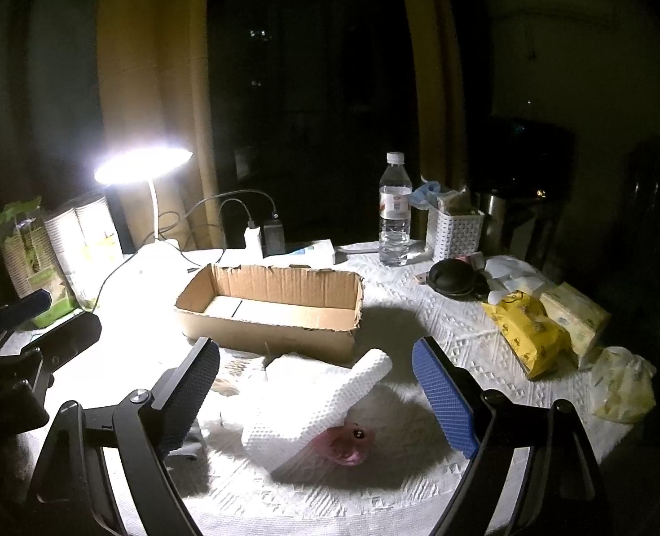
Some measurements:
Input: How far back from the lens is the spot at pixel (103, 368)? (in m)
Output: approx. 0.30 metres
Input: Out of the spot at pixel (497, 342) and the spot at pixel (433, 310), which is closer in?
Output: the spot at pixel (497, 342)
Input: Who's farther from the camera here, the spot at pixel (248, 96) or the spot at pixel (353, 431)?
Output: the spot at pixel (248, 96)
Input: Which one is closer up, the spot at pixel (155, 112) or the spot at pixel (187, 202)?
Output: the spot at pixel (155, 112)
